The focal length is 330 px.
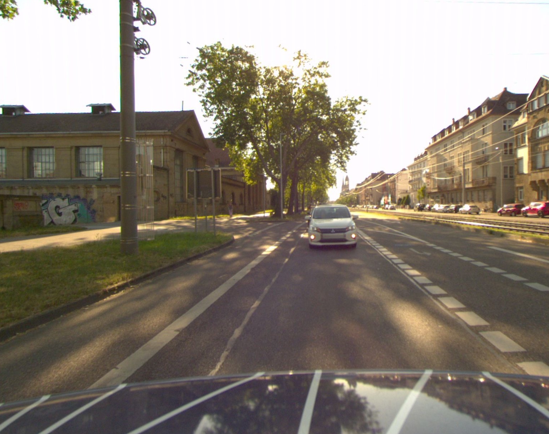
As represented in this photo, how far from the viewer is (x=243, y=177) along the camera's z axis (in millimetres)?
60026

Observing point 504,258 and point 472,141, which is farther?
point 472,141

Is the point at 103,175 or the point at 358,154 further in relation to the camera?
the point at 358,154

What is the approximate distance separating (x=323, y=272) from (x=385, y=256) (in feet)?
8.71

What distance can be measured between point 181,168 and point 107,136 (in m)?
6.82

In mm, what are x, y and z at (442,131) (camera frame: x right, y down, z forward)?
(38575, -19272, 68663)

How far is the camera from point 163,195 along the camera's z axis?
3034 centimetres

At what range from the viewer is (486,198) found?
49021mm

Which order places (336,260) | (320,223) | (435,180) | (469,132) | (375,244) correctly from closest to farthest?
1. (336,260)
2. (320,223)
3. (375,244)
4. (469,132)
5. (435,180)

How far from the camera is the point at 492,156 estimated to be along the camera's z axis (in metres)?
46.3

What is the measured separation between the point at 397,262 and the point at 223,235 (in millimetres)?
9671

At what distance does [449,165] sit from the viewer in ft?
209

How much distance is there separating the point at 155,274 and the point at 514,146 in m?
56.4

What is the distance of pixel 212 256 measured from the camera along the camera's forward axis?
1126 centimetres

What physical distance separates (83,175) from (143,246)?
1018 inches

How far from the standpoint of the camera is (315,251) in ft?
36.3

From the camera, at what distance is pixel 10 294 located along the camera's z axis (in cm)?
645

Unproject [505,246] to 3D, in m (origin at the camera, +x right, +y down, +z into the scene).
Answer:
(7.70, 1.01, 9.85)

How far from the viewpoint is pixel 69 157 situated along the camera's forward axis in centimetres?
3258

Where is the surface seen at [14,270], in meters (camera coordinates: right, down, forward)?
(-5.85, 1.22, 8.45)

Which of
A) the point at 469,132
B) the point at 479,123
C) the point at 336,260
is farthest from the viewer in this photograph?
the point at 469,132

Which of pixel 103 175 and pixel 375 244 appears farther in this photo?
pixel 103 175

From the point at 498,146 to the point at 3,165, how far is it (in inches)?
2579
